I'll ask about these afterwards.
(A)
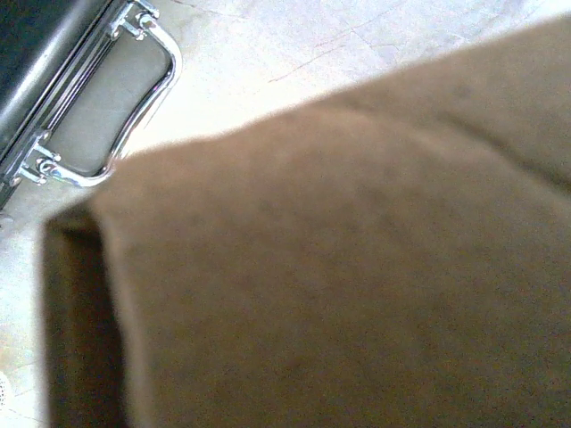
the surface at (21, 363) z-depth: 22.3 cm.
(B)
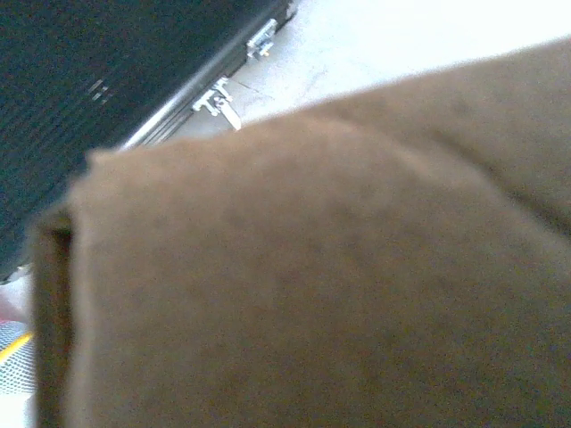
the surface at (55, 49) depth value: 20.4 cm.
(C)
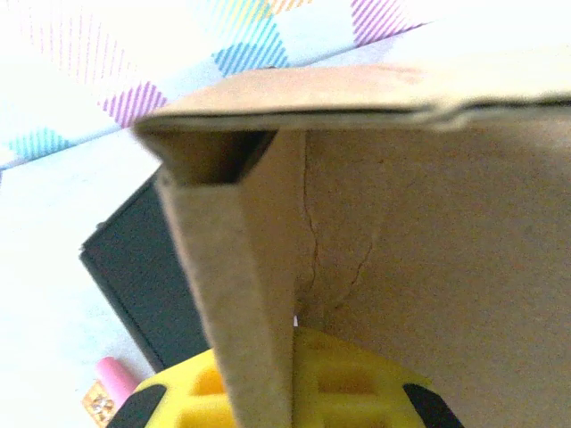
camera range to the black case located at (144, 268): 33.6 cm.
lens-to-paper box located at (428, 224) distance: 11.5 cm.
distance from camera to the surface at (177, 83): 46.2 cm.
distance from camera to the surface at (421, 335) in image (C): 12.1 cm.
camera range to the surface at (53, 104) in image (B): 20.6 cm.
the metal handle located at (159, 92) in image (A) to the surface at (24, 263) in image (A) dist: 13.6 cm.
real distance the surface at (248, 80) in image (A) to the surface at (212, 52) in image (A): 2.8 cm.
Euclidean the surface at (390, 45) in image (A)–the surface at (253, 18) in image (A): 9.7 cm.
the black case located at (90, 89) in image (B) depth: 20.7 cm.
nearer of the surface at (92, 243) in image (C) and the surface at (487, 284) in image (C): The surface at (487, 284) in image (C).
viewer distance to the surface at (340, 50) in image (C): 45.4 cm.
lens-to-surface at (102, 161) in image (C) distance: 49.5 cm.
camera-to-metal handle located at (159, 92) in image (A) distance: 21.6 cm.
